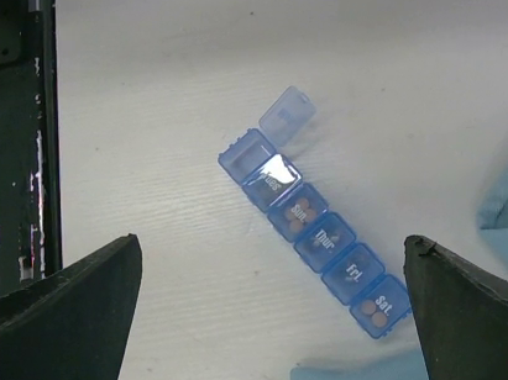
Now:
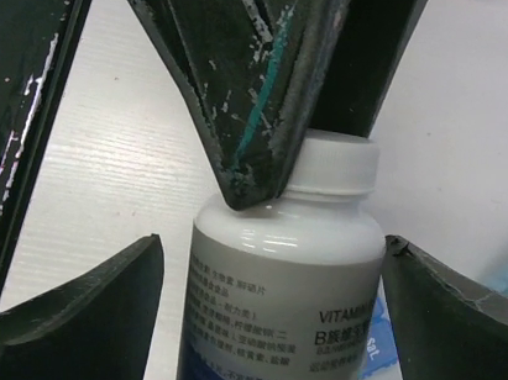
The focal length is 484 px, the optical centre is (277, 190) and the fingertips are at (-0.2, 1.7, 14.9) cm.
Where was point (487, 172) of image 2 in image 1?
[452, 102]
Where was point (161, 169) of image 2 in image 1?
[156, 211]
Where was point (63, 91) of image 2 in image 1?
[59, 177]
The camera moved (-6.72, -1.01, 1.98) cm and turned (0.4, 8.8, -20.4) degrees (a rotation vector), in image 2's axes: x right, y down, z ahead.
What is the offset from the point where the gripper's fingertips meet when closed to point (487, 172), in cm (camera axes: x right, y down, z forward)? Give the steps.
In image 1: (452, 102)
Lens distortion: small
Without the rotation = (452, 102) rotated by (-0.4, -8.8, 20.4) degrees = (391, 160)
Shift in x = 391 - 487 = -96 px
Pixels from centre = 391 - 277 = 114 px
Depth = (focal length · move right - pixels from centre · move ahead) / shift = (484 · (-6.72) - 114 · 1.98) / (-96) = (-3252.48 - 225.72) / (-96) = -3478.2 / (-96) = 36.2 cm
Right of the camera = (x - centre x) · depth / focal length = (487 - 277) · 36.2 / 484 = 15.7 cm
Down from the camera = (y - centre y) · depth / focal length = (172 - 190) · 36.2 / 484 = -1.3 cm
Offset = (right, down, depth) - fingertips = (15.7, -1.3, 36.2) - (-0.2, 1.7, 14.9) = (15.9, -3.0, 21.3) cm
Would closing now pinch that exact spot? no
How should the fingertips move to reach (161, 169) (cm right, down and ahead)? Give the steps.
In image 1: (156, 211)
Lens distortion: small
Without the rotation = (156, 211) rotated by (-0.4, -8.8, 20.4) degrees = (74, 156)
Shift in x = 74 - 161 = -87 px
Pixels from centre = 74 - 277 = -203 px
Depth = (focal length · move right - pixels from centre · move ahead) / shift = (484 · (-6.72) - (-203) · 1.98) / (-87) = (-3252.48 - (-401.94)) / (-87) = -2850.54 / (-87) = 32.8 cm
Right of the camera = (x - centre x) · depth / focal length = (161 - 277) · 32.8 / 484 = -7.9 cm
Down from the camera = (y - centre y) · depth / focal length = (169 - 190) · 32.8 / 484 = -1.4 cm
Offset = (right, down, depth) - fingertips = (-7.9, -1.4, 32.8) - (-0.2, 1.7, 14.9) = (-7.7, -3.1, 17.9) cm
Would closing now pinch that exact spot? no
